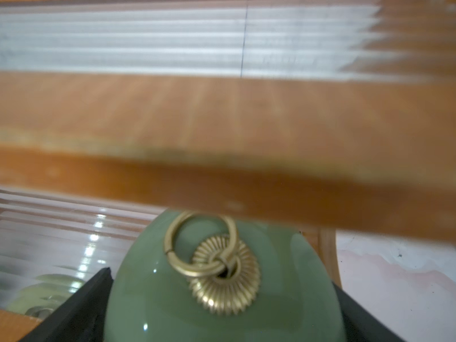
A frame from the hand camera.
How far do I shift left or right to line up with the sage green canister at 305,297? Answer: Right by 1.2 inches
